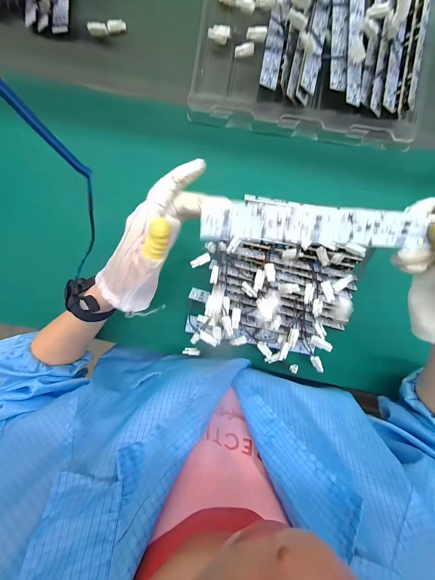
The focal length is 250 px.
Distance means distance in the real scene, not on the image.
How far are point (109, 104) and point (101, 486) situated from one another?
460 mm

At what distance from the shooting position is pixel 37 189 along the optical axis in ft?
1.884

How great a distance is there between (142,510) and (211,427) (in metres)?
0.089

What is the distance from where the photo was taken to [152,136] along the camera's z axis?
1.408ft

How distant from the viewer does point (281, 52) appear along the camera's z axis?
0.341m

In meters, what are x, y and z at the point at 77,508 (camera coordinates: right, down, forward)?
(-0.099, 0.155, 0.180)

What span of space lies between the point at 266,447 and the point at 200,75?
1.562 ft

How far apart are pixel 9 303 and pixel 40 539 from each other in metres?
0.550

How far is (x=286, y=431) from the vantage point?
23.9 centimetres

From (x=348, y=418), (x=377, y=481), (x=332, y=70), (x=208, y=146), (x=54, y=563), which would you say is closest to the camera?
(x=54, y=563)

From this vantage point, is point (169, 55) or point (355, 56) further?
point (169, 55)

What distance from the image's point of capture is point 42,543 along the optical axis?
0.167 metres

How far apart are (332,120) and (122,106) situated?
31.0cm

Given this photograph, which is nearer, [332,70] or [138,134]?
[332,70]

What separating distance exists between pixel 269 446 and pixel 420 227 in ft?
0.702

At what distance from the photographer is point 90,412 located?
0.272 metres

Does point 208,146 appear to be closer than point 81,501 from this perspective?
No

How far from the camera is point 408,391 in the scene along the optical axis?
0.326 metres

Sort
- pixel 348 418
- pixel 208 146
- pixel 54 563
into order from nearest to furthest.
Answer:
pixel 54 563
pixel 348 418
pixel 208 146

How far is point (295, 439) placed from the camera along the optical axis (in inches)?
9.25

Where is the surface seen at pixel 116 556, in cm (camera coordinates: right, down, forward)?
(-6.1, 16.2, 15.3)

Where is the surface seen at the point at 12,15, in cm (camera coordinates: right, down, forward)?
(-31.0, -41.4, 38.2)

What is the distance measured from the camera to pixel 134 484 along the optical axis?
7.57 inches
